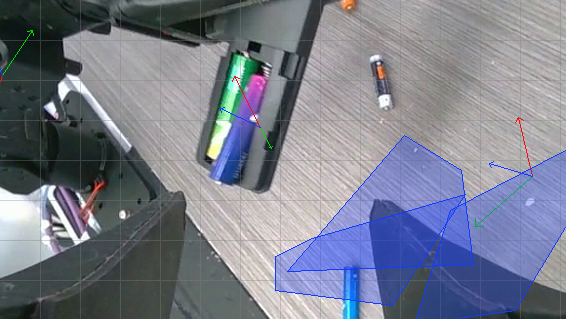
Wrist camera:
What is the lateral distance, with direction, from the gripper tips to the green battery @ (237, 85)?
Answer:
About 0.016 meters left, I think.
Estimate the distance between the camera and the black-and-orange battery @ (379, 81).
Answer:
Approximately 0.344 meters.
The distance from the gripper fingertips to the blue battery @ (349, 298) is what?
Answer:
That's about 0.201 meters.
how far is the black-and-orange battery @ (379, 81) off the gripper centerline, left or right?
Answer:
Something like 0.071 meters right.
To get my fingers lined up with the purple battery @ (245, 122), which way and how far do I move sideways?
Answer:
0.012 meters left, more or less.
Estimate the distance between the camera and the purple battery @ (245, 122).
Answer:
Depth: 0.179 meters.
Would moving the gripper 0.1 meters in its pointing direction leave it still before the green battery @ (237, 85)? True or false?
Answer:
false
